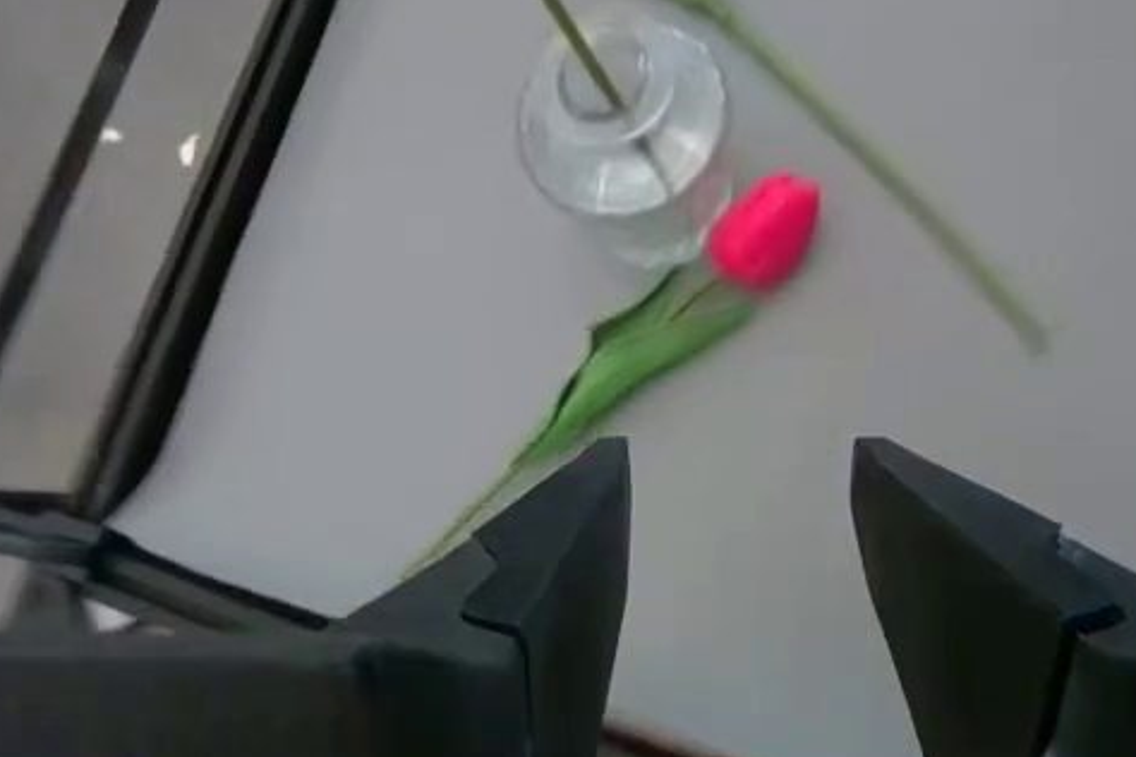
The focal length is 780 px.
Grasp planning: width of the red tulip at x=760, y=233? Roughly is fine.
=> 3 centimeters
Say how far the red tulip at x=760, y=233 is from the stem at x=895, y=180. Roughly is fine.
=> 6 centimeters
